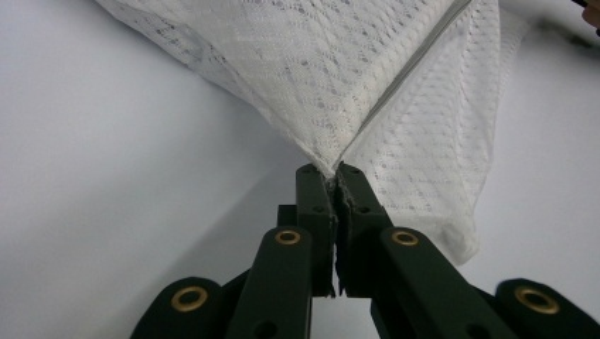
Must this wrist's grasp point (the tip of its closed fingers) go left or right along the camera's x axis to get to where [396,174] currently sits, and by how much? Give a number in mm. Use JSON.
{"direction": "right", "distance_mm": 37}

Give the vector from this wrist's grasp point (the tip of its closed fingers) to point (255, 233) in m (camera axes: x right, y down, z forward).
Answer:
(-0.028, 0.019, 0.013)

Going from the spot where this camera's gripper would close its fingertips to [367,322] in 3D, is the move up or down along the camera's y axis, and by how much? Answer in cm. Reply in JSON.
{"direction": "down", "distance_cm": 5.3}

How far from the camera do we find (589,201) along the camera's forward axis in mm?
188

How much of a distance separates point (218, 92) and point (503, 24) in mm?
270

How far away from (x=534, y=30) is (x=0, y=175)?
0.396 meters

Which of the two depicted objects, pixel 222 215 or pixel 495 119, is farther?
pixel 495 119

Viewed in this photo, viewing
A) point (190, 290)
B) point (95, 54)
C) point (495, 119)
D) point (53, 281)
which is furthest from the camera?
point (495, 119)

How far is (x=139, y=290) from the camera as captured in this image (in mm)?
107

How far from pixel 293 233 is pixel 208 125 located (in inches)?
3.69

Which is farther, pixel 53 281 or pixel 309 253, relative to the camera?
pixel 53 281

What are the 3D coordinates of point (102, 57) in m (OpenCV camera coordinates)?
(-0.098, -0.056, 0.151)

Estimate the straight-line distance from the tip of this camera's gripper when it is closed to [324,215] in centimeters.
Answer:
3.8

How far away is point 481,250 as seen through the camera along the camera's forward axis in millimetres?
149

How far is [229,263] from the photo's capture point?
0.388ft

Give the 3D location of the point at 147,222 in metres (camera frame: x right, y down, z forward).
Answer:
(-0.059, 0.021, 0.119)

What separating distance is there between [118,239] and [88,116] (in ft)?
0.195

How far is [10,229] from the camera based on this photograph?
4.21 inches

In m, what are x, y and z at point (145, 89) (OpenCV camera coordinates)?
(-0.075, -0.039, 0.148)

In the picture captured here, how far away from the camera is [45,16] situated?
15.6 cm

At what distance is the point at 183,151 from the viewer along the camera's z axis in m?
0.137

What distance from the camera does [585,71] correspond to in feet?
0.884

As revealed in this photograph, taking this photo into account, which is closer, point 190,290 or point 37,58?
point 190,290

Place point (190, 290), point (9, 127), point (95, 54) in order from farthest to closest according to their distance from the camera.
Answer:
point (95, 54)
point (9, 127)
point (190, 290)

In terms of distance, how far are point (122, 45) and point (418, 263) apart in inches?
6.76

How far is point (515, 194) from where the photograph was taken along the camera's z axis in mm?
176

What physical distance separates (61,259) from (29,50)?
10.6 centimetres
